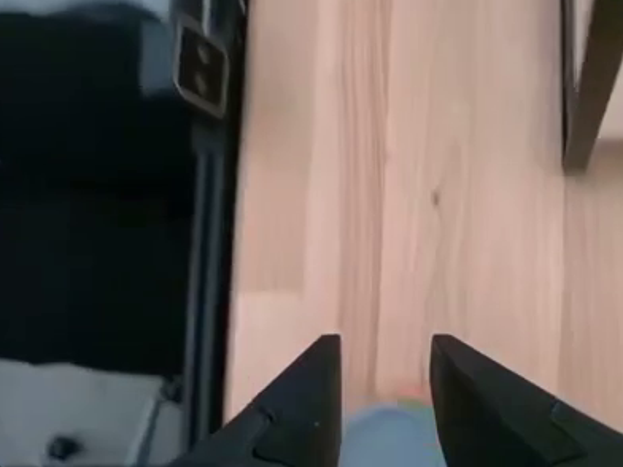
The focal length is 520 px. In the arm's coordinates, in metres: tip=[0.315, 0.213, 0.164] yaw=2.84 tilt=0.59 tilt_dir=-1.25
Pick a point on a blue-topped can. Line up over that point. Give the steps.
Blue-topped can: pixel (383, 461)
Where the gripper would land: (487, 344)
Offset right in the image ≈ -0.037 m
Offset up in the image ≈ -0.048 m
Image right, in the arm's axes = (cos(yaw), sin(yaw)) = (cos(2.84), sin(2.84)) = (-0.955, 0.297)
Image up, in the arm's axes = (-sin(yaw), cos(yaw)) = (-0.297, -0.955)
Move = offset right × image right + offset up × image up = -0.037 × (-0.955, 0.297) + (-0.048) × (-0.297, -0.955) = (0.050, 0.035) m
Goal = tip + move = (0.315, 0.213) + (0.050, 0.035) = (0.365, 0.248) m
Length of the move = √(0.050² + 0.035²) = 0.061 m
Lined up before moving (within 0.02 m)? 0.061 ≥ 0.02, so no
